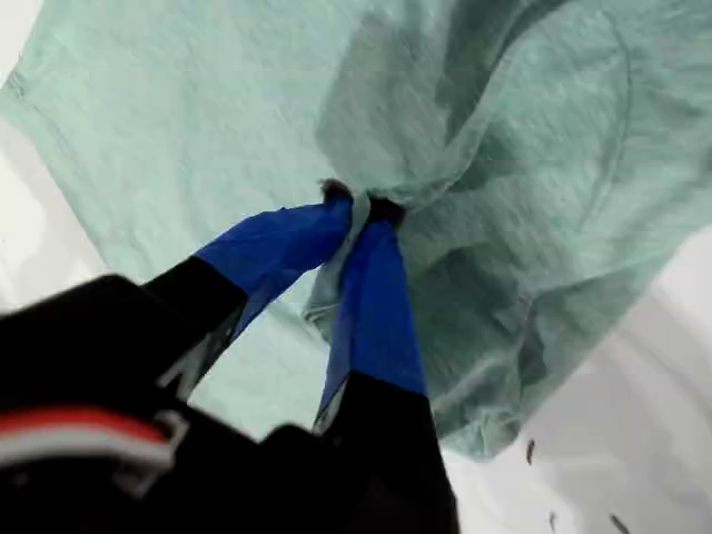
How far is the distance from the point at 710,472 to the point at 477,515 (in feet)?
0.326

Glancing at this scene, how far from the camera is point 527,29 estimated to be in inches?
6.30

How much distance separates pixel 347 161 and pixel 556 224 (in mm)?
84

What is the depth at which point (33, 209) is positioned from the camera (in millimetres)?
352

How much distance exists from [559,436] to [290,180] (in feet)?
0.488

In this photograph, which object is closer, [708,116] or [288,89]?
[708,116]

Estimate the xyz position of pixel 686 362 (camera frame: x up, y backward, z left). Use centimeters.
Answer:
(-3.1, -17.7, -10.8)

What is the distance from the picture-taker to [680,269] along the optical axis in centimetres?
16.8

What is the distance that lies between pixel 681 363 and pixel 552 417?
0.051 meters

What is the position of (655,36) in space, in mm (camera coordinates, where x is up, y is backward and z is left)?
(63, -150, -82)

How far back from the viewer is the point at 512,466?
22.9 cm

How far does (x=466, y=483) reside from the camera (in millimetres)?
245

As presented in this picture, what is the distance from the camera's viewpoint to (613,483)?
0.685ft

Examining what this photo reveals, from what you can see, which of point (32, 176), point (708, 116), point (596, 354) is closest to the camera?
point (708, 116)

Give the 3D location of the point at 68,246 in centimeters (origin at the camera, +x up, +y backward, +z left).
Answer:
(1.3, -34.8, 18.0)

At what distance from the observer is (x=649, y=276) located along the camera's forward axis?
17.2 centimetres

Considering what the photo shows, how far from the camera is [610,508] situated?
0.214 m

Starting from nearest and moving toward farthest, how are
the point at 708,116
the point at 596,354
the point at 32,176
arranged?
the point at 708,116 < the point at 596,354 < the point at 32,176

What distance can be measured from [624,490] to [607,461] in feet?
0.044

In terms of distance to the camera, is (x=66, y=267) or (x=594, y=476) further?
(x=66, y=267)

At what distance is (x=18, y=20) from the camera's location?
284 millimetres

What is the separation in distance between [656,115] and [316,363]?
17.5 centimetres

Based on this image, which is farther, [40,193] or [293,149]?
[40,193]
